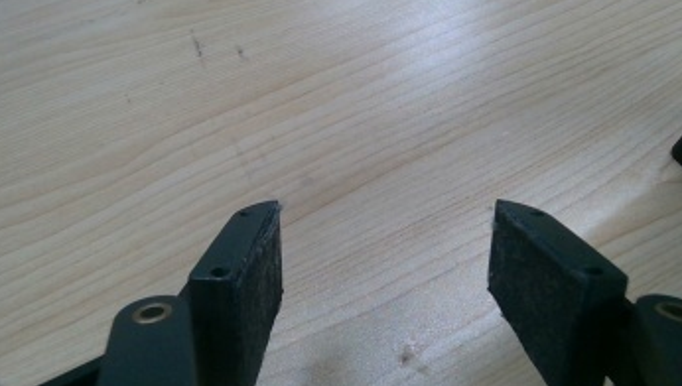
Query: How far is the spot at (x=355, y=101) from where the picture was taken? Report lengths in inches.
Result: Roughly 8.0 inches.
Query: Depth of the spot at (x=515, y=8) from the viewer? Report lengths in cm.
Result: Somewhere near 23.1 centimetres.
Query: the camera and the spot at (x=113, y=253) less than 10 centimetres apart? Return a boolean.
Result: false
